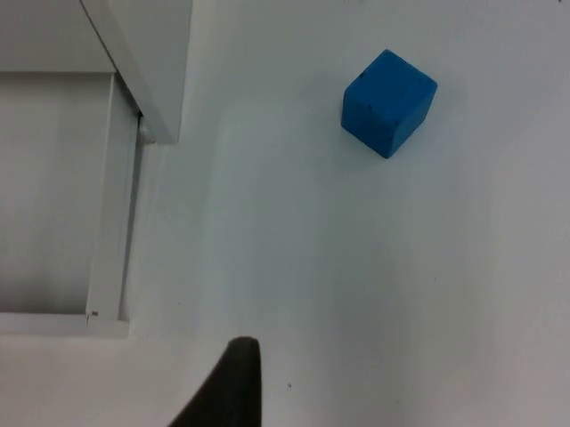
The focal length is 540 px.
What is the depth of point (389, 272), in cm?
40.5
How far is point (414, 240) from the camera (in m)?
0.41
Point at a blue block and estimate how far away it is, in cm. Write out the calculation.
Position in the image: (389, 101)
Edges: (358, 139), (413, 66)
Apparent size = √((413 − 358)² + (139 − 66)²) = 91 px
Physical size ≈ 6.9 cm
Distance = focal length × physical size / apparent size = 540 × 6.9 / 91 = 40.9 cm
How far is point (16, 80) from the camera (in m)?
0.40
